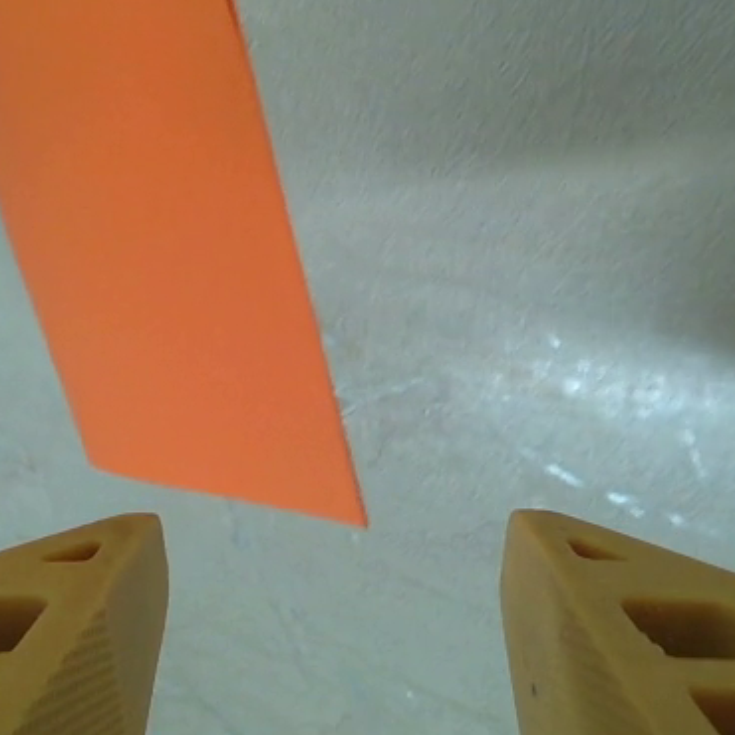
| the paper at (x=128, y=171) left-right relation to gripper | left |
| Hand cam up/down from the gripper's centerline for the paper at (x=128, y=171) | up |
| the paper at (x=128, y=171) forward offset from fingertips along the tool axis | 0.09m |
